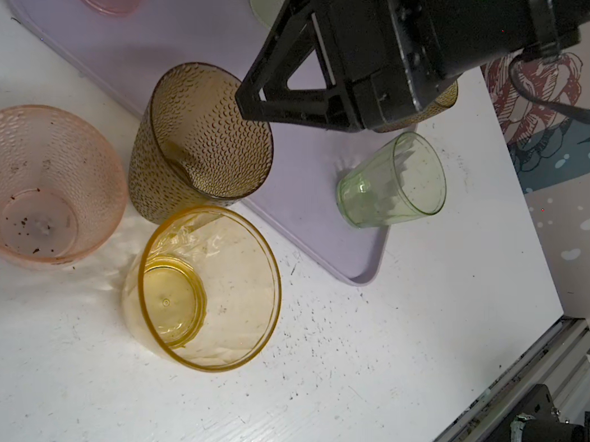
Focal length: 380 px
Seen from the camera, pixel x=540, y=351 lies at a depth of 59.8 cm.
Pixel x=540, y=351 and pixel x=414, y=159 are 39.8 cm apart.
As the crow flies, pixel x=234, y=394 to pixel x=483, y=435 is 32.8 cm.
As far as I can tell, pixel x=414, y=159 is 39.1 cm from the camera.
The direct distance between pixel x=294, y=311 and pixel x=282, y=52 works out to 20.8 cm.
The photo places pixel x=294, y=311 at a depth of 33.5 cm.
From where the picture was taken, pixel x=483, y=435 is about 45.0 cm away.
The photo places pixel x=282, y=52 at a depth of 19.4 cm.
